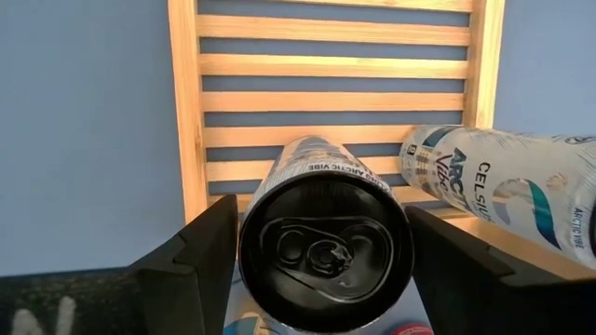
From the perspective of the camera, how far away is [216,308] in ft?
0.236

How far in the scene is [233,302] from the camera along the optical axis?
23.6 centimetres

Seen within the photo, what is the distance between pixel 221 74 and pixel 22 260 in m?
0.193

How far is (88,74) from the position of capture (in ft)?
0.666

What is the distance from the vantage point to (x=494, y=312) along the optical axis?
6.7 cm

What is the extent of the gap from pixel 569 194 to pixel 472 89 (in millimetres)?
154

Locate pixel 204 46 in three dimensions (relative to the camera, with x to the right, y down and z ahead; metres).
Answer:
(-0.069, -0.088, 0.215)

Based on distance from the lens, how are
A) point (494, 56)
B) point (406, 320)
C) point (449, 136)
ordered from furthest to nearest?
point (406, 320) > point (494, 56) > point (449, 136)

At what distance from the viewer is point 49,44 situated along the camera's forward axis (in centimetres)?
19.6

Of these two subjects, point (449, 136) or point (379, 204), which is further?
point (449, 136)

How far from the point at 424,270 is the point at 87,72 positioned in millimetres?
237

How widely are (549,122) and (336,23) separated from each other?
0.231 m

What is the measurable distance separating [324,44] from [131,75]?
143mm

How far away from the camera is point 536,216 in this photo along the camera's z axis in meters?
0.135

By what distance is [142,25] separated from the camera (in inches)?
8.10

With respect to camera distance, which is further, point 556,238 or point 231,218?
point 556,238

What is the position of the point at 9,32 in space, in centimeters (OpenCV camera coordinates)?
(-18.7, -8.8, 19.1)

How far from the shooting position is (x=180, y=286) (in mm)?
45

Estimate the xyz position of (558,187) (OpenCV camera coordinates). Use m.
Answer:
(0.112, 0.008, 0.128)

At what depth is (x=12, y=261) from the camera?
8.21 inches

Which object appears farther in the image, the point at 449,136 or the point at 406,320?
the point at 406,320

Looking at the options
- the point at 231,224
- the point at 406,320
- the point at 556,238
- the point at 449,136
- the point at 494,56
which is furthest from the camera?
the point at 406,320

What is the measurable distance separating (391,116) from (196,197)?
169 millimetres
